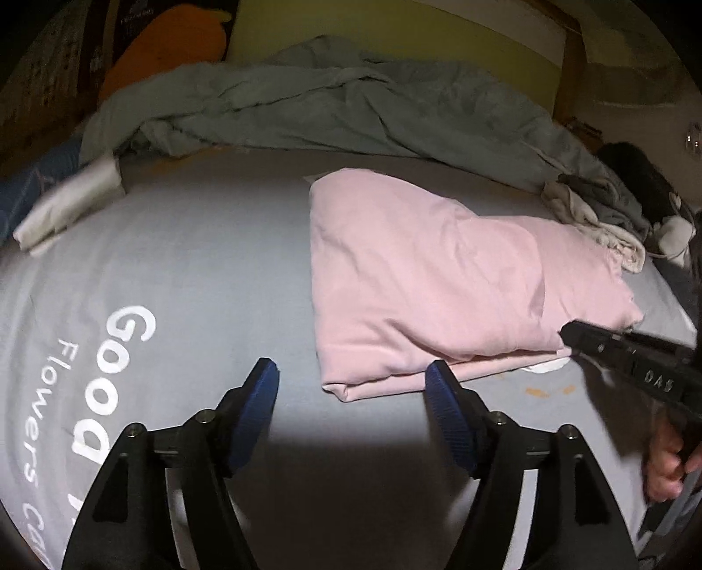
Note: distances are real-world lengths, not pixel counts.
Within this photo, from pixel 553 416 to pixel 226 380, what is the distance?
17.4 cm

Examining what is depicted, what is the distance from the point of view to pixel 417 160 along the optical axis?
43.2 cm

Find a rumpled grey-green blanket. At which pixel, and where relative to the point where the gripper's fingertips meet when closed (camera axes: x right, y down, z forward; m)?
(334,110), offset (-0.028, -0.374, 0.288)

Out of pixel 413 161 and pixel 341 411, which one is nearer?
pixel 341 411

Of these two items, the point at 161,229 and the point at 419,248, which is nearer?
the point at 419,248

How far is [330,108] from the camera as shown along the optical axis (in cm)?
41.9

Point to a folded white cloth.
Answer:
(66,206)

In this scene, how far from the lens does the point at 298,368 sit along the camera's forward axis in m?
0.12

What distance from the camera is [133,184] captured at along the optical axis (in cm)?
26.5

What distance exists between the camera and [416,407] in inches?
4.47

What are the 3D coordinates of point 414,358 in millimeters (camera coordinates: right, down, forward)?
(30, 30, 120)

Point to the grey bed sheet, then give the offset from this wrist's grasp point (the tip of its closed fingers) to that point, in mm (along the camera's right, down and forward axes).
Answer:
(198,263), offset (-104, -55, 34)

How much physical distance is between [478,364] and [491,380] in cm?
1.3

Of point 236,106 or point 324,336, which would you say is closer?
point 324,336

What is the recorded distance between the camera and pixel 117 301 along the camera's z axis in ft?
0.42

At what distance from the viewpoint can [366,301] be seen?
134 millimetres

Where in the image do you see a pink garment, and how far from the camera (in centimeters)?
[421,281], 14.0 centimeters

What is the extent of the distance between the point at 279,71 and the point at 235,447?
2.100 ft

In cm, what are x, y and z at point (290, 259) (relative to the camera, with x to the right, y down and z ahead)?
(-3.9, -2.3, 17.8)

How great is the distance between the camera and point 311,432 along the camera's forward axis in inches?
3.95

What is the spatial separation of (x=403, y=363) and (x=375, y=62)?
95.5 cm
